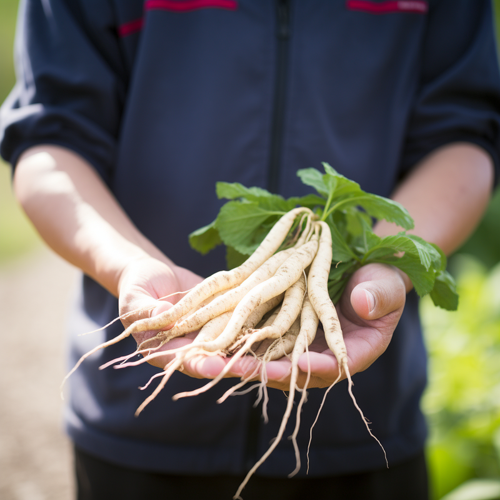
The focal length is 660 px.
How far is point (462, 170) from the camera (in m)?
0.671
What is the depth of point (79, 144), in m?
0.659
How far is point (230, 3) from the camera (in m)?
0.654
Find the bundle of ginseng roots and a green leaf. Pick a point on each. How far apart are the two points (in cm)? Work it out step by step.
Bundle of ginseng roots: pixel (256, 314), depth ≈ 56.3 cm
Green leaf: pixel (364, 200), depth ≈ 58.1 cm
Difference in the image plane ≈ 13.7 cm
Depth difference = 58.1 - 56.3 = 1.8 cm
Straight-line distance = √(difference in the image plane² + depth difference²) = √(13.7² + 1.8²) = 13.8 cm
